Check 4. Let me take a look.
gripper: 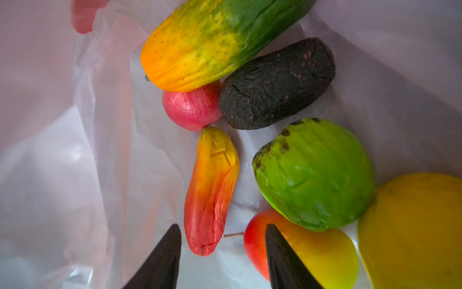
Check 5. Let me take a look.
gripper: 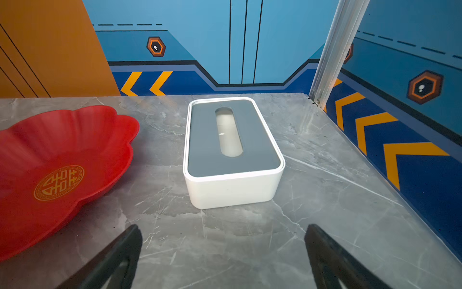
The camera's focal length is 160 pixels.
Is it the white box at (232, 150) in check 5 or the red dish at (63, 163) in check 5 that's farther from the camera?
the red dish

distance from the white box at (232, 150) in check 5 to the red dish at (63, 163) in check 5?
11.3 in

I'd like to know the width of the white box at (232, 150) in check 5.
4.9 in

